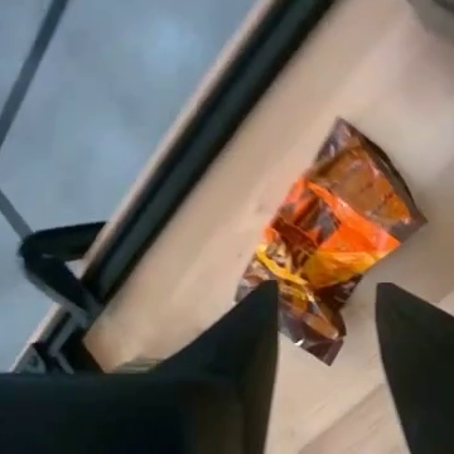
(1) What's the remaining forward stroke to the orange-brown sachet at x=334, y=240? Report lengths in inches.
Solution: 3.0
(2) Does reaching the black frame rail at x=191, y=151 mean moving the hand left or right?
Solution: left
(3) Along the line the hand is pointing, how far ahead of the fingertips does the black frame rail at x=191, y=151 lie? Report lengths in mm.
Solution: 148
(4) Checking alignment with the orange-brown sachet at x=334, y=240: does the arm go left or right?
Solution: right
